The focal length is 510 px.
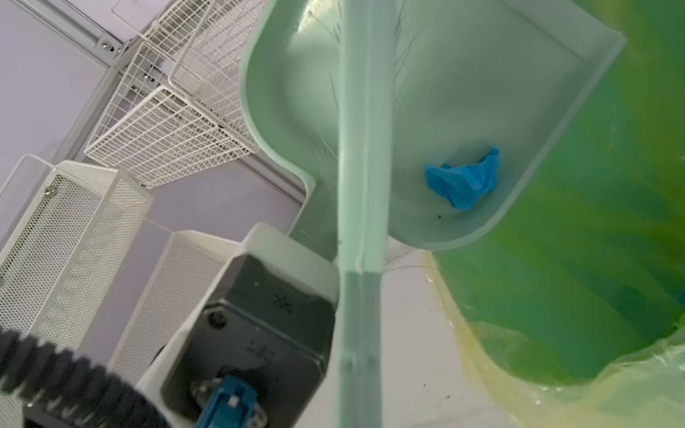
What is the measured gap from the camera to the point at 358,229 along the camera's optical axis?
0.09 meters

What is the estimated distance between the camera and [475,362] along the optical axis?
0.25 m

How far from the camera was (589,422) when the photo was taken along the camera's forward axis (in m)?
0.21

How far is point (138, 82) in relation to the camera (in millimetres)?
694

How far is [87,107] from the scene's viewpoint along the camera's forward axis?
682 mm

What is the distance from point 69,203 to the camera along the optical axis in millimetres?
646

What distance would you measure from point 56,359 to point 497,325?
0.20 metres

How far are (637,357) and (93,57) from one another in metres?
0.72

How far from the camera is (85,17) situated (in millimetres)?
673

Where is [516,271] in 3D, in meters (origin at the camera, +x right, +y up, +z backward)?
(0.106, -0.032, -0.310)

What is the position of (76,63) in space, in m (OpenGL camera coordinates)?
(-0.354, 0.188, -0.684)

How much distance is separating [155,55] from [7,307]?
0.33 metres

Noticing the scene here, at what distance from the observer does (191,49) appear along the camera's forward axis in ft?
2.04

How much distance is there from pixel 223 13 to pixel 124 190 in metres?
0.21

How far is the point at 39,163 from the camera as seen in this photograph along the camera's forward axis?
0.65m

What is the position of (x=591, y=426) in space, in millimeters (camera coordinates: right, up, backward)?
(103, -81, -212)

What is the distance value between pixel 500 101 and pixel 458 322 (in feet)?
0.34

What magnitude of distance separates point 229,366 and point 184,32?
1.712 ft
